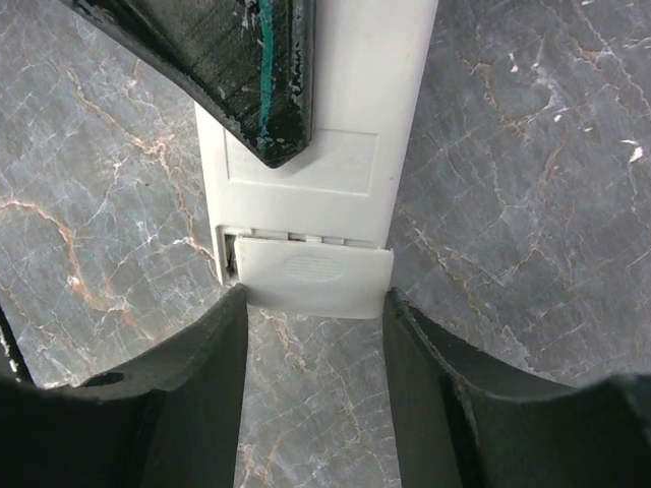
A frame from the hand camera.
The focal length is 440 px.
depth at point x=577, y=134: 212 millimeters.
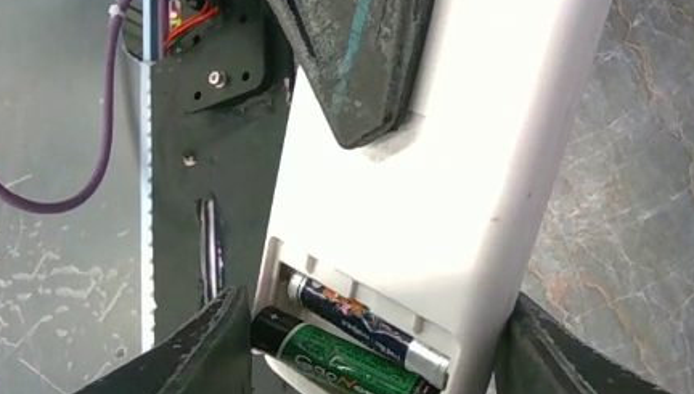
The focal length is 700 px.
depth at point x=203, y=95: 445 millimeters.
